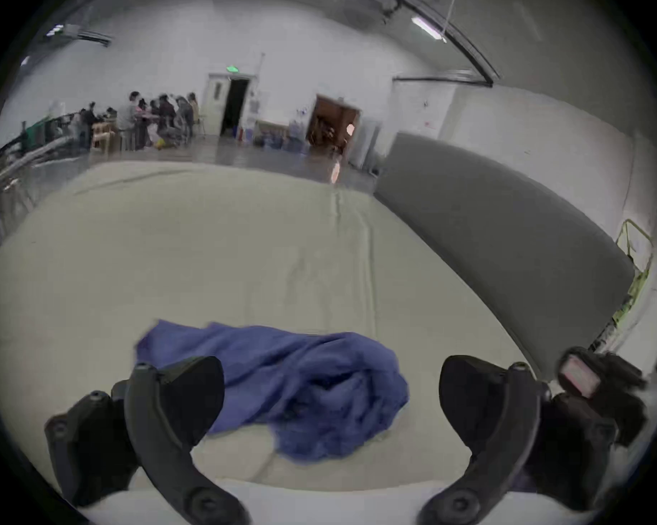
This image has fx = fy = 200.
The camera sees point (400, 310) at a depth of 48 cm.
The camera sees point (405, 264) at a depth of 68 cm.
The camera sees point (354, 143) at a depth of 618 cm.
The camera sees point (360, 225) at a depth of 84 cm.
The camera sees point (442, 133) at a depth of 559 cm.
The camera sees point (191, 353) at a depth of 24 cm.
